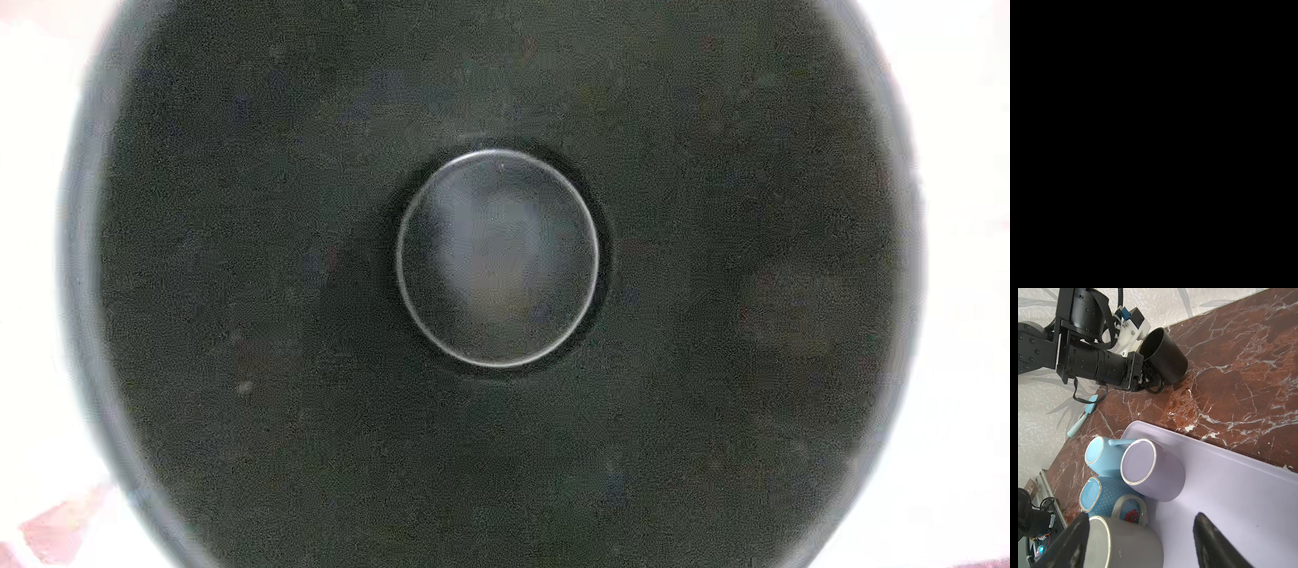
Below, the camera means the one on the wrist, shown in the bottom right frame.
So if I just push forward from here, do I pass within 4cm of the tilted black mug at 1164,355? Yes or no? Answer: no
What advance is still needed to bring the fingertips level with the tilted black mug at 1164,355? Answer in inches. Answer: 11.8in
